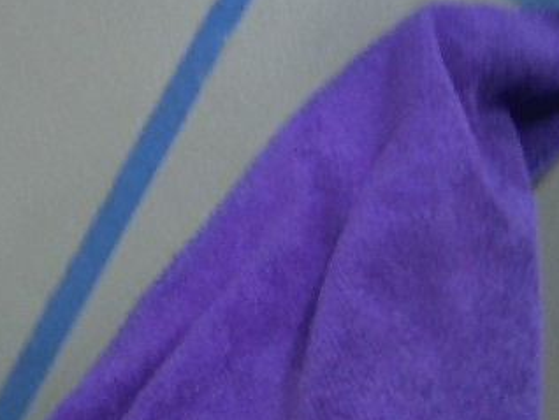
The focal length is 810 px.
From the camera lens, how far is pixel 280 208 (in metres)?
0.23

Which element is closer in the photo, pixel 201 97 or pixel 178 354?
pixel 178 354

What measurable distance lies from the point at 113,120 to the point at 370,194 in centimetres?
8.0

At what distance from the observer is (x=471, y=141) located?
224 millimetres

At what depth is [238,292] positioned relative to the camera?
218 mm

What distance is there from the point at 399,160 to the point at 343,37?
48mm

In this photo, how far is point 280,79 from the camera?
9.68 inches

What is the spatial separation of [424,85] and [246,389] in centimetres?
9.4

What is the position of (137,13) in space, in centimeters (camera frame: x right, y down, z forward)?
(-4.3, -6.0, 24.6)

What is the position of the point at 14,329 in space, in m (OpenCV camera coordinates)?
(-0.077, 0.035, 0.230)

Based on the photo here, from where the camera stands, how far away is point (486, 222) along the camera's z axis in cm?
22.1

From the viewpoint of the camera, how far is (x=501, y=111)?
238 millimetres

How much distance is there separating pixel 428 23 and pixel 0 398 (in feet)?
0.53

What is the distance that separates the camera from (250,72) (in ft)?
0.81

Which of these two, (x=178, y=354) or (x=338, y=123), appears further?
(x=338, y=123)

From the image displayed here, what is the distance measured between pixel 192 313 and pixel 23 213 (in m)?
0.06

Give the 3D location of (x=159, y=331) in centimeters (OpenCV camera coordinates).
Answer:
(-3.3, 3.3, 22.1)

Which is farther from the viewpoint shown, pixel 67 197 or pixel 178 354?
pixel 67 197

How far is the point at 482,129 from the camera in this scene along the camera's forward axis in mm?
233

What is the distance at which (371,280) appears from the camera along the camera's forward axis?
0.21 metres

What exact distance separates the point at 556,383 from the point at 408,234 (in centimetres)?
6.4
